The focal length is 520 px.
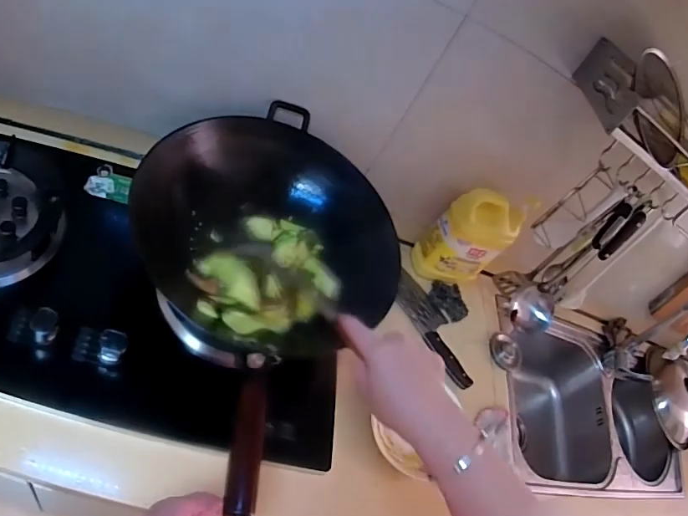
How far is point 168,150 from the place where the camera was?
2.059ft

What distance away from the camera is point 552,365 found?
130.1cm

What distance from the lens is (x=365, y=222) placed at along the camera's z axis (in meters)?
0.725

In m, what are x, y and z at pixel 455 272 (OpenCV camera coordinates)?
(0.213, 0.025, 0.961)

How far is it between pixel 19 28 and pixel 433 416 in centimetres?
81.2

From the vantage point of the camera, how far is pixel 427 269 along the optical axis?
975 millimetres

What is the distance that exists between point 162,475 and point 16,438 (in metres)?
0.192

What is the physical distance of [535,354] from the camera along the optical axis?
1350 mm

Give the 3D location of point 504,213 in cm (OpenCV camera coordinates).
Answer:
(28.7, -7.7, 87.9)

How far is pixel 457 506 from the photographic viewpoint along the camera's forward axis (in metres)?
0.394

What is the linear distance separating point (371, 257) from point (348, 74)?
0.270 metres

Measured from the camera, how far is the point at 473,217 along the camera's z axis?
0.874 metres

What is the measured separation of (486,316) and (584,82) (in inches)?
19.90

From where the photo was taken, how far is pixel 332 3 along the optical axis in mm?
648

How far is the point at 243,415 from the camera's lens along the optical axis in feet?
1.590

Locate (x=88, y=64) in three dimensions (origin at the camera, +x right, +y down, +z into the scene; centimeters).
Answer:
(-40.2, -32.8, 73.3)
